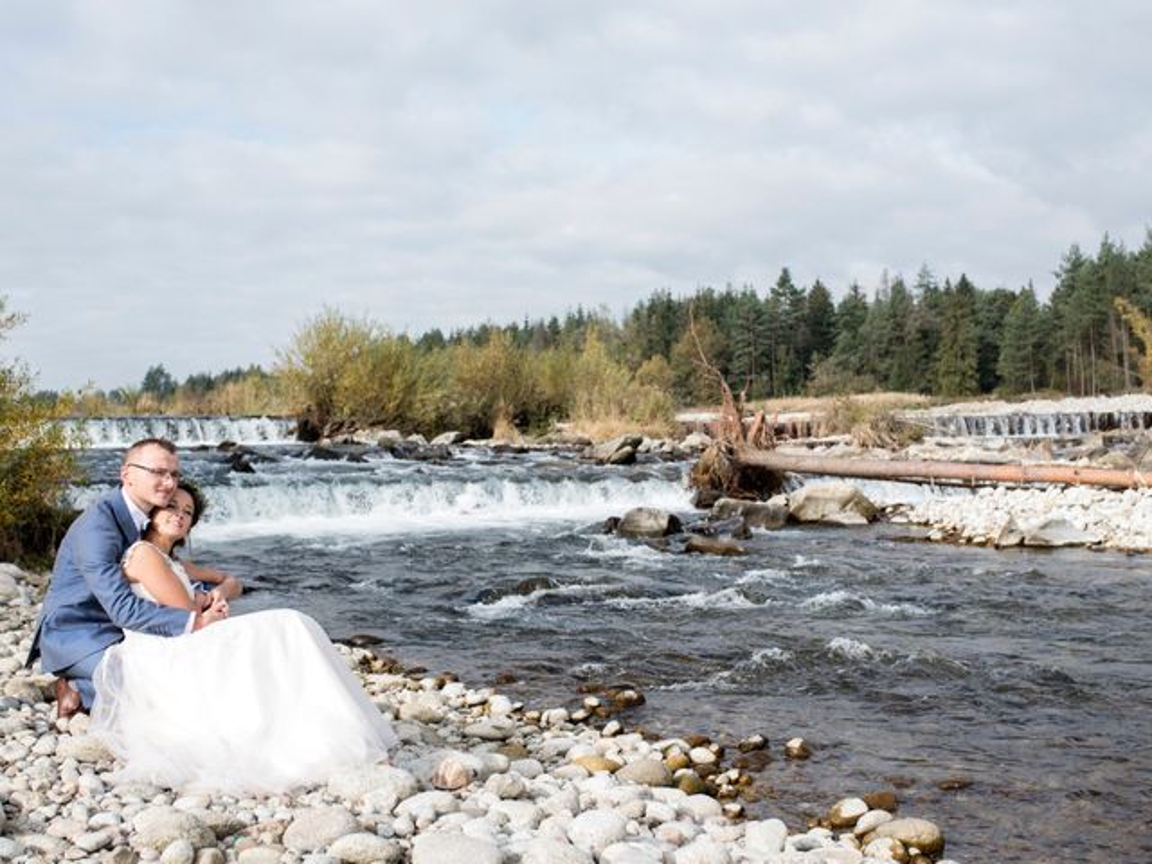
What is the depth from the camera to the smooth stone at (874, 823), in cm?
408.2
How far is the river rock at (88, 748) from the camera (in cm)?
396.1
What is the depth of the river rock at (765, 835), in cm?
380.1
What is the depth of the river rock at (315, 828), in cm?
334.9
